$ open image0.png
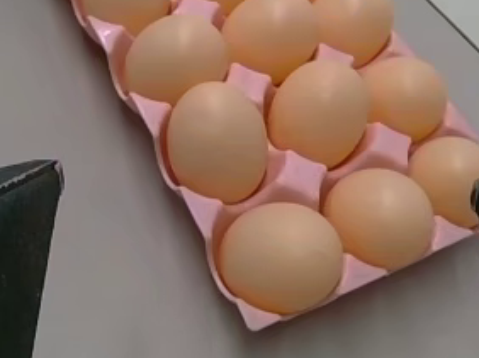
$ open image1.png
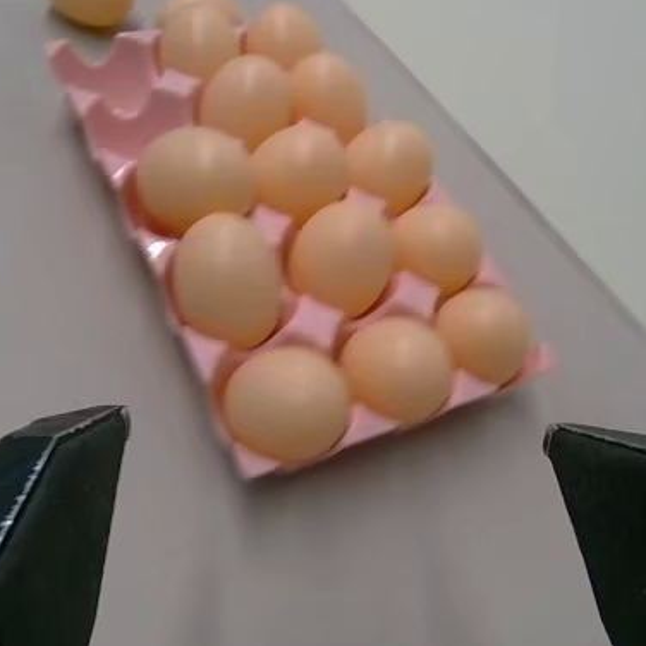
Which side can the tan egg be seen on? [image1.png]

left

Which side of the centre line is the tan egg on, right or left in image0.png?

right

